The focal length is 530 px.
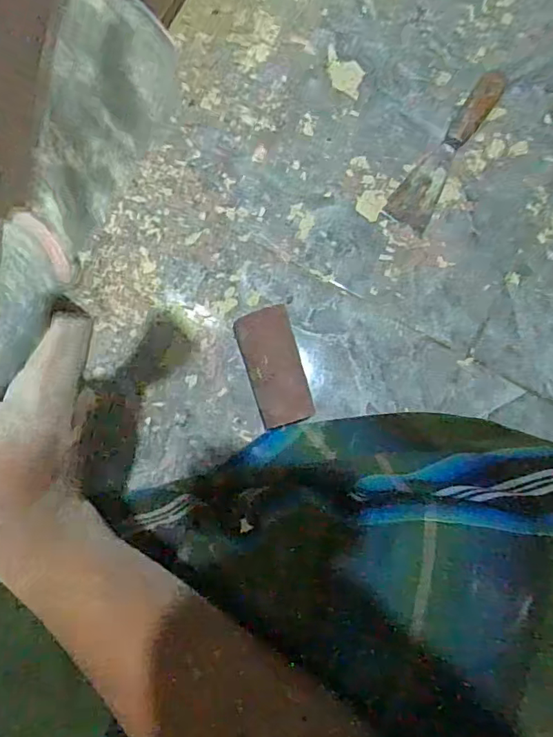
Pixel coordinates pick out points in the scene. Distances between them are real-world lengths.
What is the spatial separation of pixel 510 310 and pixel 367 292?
138 millimetres

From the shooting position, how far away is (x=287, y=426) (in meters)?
0.476

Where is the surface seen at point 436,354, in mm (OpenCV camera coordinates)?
(149, -13, 494)

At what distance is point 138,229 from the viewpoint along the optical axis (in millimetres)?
497

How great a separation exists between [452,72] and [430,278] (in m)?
0.208

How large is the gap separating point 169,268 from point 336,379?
0.611 feet

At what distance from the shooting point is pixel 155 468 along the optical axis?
477 mm

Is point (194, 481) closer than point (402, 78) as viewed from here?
Yes

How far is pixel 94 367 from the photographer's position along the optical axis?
485 mm

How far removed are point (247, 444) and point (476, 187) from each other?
0.328 meters

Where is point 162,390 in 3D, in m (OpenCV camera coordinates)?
(-0.104, 0.020, 0.486)

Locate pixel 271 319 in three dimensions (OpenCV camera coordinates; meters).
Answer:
(-0.005, -0.045, 0.487)

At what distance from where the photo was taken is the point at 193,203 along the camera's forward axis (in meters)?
0.501

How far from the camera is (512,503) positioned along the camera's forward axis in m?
0.310

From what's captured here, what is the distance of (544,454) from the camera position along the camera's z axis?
13.43 inches

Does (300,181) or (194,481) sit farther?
(300,181)

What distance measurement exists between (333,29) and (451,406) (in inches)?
15.12

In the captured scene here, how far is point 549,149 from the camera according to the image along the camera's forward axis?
51.7cm

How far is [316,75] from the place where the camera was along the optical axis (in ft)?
1.691

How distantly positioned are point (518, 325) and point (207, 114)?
357mm
